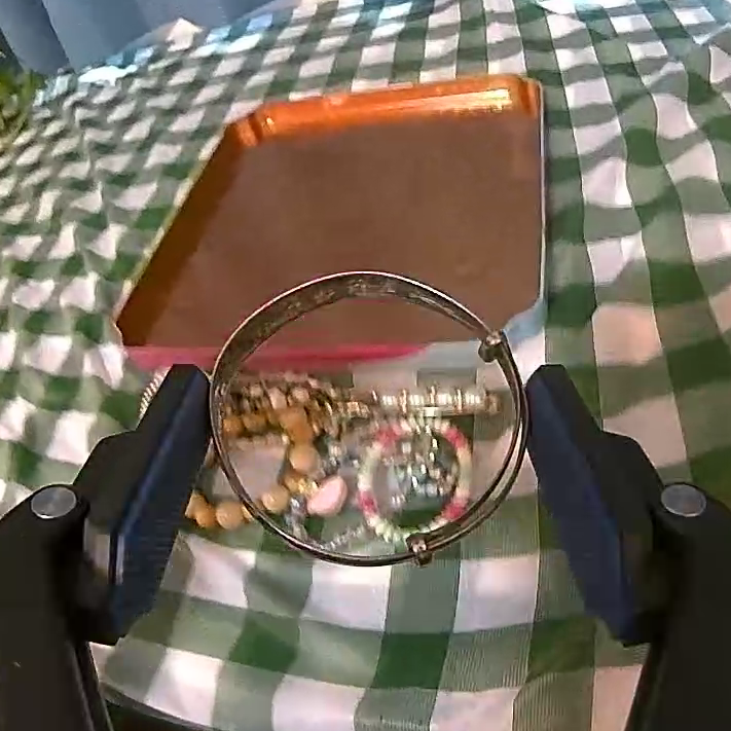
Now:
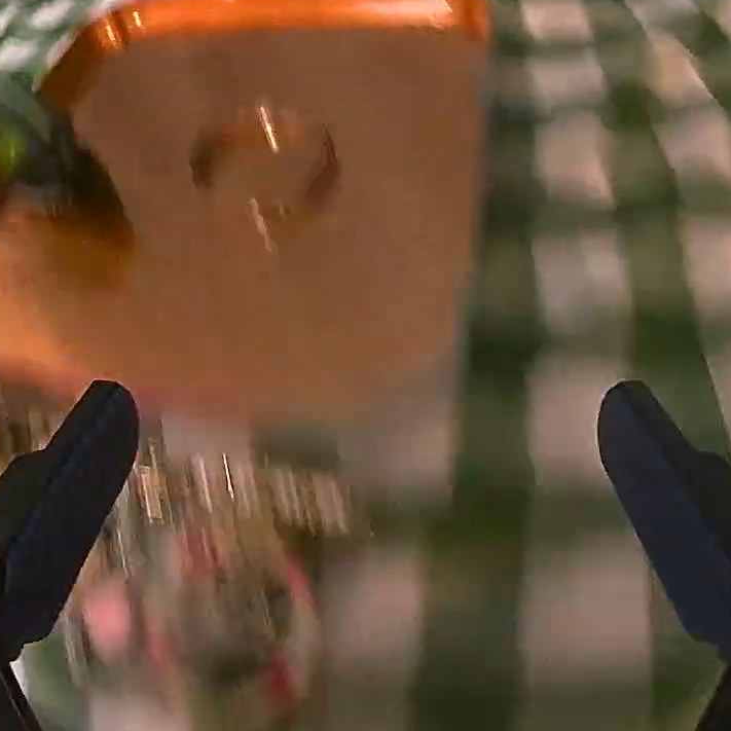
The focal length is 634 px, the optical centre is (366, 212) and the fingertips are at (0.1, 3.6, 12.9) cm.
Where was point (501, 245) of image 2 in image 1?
[564, 246]
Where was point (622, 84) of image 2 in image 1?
[636, 131]
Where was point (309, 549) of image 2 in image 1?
[465, 426]
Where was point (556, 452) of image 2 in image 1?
[611, 361]
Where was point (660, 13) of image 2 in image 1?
[660, 77]
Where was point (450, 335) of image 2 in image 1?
[535, 301]
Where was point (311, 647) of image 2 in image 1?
[471, 491]
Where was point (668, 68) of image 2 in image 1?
[668, 116]
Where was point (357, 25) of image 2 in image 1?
[442, 113]
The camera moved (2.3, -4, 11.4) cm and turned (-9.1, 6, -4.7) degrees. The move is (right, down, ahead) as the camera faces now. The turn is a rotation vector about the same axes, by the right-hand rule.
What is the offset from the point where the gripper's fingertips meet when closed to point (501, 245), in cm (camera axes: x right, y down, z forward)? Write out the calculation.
Match in image 1: (564, 246)
Lens distortion: small
With the camera's turn undone = (564, 246) rotated by (9.1, -6, 4.7) degrees = (494, 159)
Disparity in y = 159 - 245 = -86 px
Pixels from centre = 159 - 212 = -53 px
Depth = (focal length · move down - pixels from centre · move ahead) / disparity = (634 · (-4) - (-53) · 11.4) / (-86) = (-2536 - (-604.2)) / (-86) = -1931.8 / (-86) = 22.5 cm
Right of the camera = (x - centre x) · depth / focal length = (501 - 366) · 22.5 / 634 = 4.8 cm
Down from the camera = (y - centre y) · depth / focal length = (245 - 212) · 22.5 / 634 = 1.2 cm
Offset = (right, down, depth) - fingertips = (4.8, 1.2, 22.5) - (0.1, 3.6, 12.9) = (4.7, -2.4, 9.6) cm
Between the fingers? no
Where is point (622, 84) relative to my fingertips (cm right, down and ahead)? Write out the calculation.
Match in image 1: (636, 131)
Lens distortion: too large to triangulate
Depth by eye ≈ 25.4 cm
Right of the camera ≈ 11.1 cm
Down from the camera ≈ -5.5 cm
Offset = (right, down, depth) - fingertips = (11.1, -5.5, 25.4) - (0.1, 3.6, 12.9) = (11.0, -9.1, 12.5) cm
Between the fingers? no
